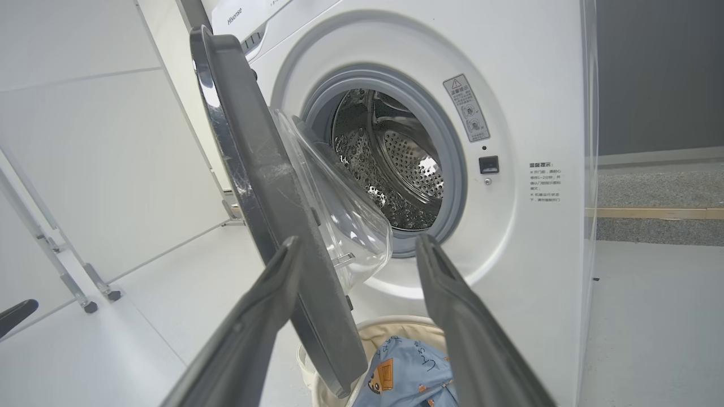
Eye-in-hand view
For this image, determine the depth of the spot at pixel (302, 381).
69.6 centimetres
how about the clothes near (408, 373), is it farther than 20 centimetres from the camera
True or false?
true
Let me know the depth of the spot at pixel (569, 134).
27.2 centimetres
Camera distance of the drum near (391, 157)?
85.4 centimetres
